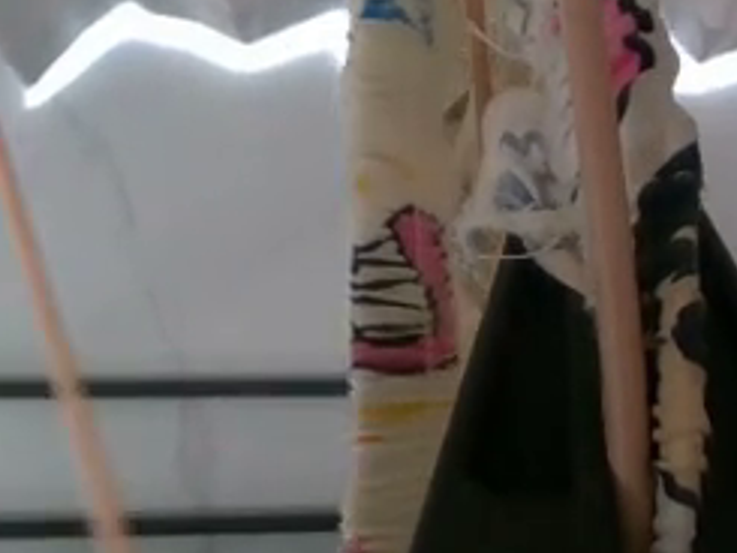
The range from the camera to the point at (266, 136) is 115.2 centimeters.
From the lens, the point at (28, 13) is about 109.7 centimeters away.
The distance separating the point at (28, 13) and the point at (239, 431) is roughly 50.3 centimeters.
